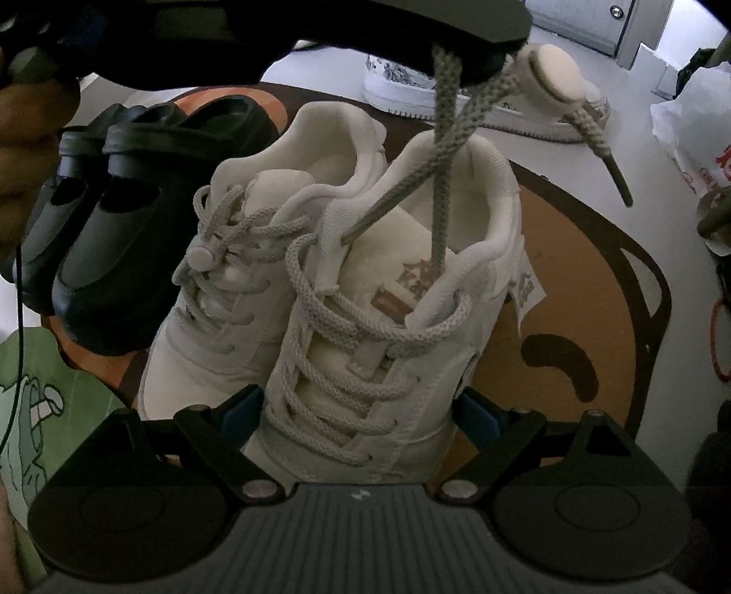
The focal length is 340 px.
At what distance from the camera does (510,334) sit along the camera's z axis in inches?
8.39

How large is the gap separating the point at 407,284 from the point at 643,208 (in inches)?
12.94

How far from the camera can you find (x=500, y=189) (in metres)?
0.12

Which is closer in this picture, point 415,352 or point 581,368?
point 415,352

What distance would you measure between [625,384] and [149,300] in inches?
13.42

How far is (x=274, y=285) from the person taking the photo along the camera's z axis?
0.507 feet

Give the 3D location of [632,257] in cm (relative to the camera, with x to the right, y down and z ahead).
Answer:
(23.8, -4.8, 23.2)

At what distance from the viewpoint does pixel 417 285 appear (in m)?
0.11

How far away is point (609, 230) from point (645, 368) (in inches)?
5.02

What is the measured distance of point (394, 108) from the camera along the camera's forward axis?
290 millimetres

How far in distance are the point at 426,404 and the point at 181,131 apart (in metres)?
0.21

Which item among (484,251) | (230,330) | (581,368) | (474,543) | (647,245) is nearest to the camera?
(474,543)

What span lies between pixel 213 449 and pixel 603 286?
27.8 centimetres

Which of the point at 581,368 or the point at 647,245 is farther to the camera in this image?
the point at 647,245

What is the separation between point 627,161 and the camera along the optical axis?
28.2cm

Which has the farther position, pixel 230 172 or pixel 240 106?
pixel 240 106

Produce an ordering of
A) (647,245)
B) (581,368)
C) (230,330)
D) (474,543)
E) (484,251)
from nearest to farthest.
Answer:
(474,543) < (484,251) < (230,330) < (581,368) < (647,245)

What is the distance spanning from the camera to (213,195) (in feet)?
0.52

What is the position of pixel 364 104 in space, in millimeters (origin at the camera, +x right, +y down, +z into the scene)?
(-1, -216, 309)

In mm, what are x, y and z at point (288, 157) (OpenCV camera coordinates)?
(-50, -98, 199)

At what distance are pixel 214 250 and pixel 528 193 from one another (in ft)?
0.82

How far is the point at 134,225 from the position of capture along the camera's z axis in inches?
7.01

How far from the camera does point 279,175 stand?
154 mm
